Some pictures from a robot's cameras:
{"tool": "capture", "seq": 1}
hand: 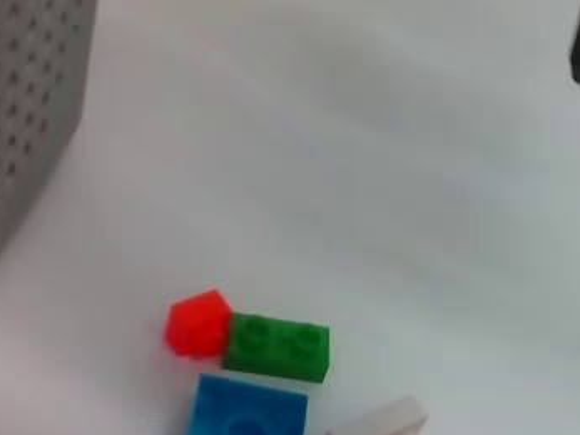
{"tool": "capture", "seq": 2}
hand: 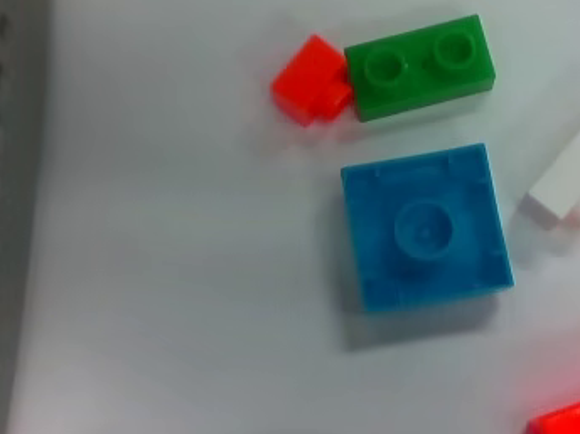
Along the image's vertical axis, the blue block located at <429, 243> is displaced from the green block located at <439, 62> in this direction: down.
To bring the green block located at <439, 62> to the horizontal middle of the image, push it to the left.
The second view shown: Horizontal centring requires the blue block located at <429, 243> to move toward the left.
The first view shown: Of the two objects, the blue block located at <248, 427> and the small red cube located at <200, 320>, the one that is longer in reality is the blue block.
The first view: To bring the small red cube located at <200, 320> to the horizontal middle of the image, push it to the right.
